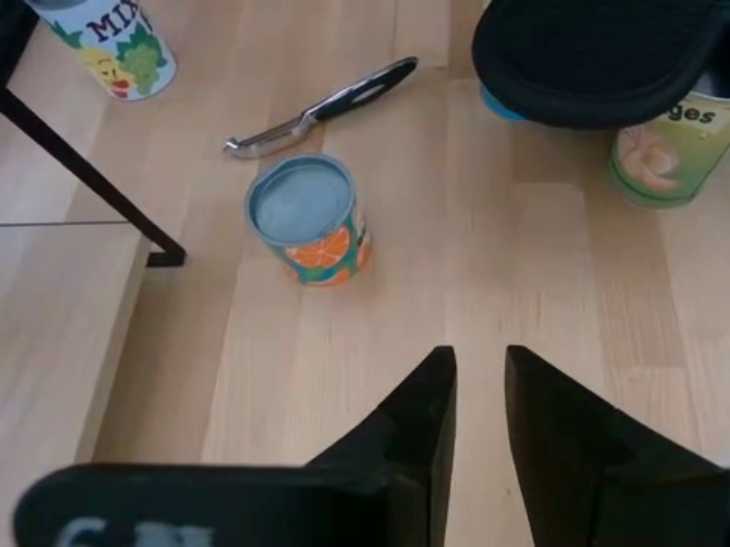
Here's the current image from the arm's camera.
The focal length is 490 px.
Move the end effector until it points at the green-labelled can at (668, 148) — how far in each direction, sideways and vertical? Tell me briefly. It needs 12.6 centimetres right and 3.0 centimetres up.
